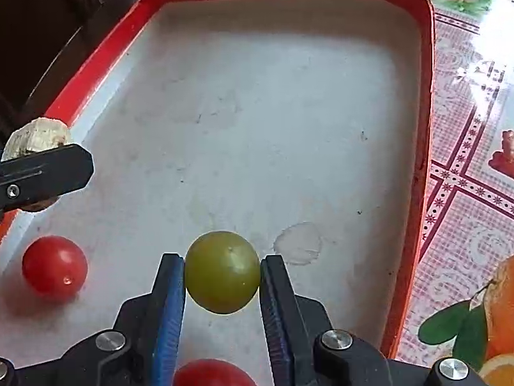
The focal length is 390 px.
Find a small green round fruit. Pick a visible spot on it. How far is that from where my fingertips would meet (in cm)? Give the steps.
Where the fingertips would meet: pixel (222, 272), depth ≈ 12.9 cm
Small green round fruit: pixel (222, 272), depth ≈ 11.3 cm
Ahead = object depth − fingertip depth = 11.3 − 12.9 = -1.6 cm
Right of the fingertips ≈ 0.0 cm
Down from the fingertips ≈ -0.4 cm
Total distance = √(ahead² + right² + down²) = √((-1.6)² + 0.0² + (-0.4)²) = 1.6 cm
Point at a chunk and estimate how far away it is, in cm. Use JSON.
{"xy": [34, 131], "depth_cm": 15.6}
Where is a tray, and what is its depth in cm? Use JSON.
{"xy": [272, 82], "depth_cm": 22.5}
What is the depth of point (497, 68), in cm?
18.7
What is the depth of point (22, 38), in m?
1.014
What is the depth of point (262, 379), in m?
0.132
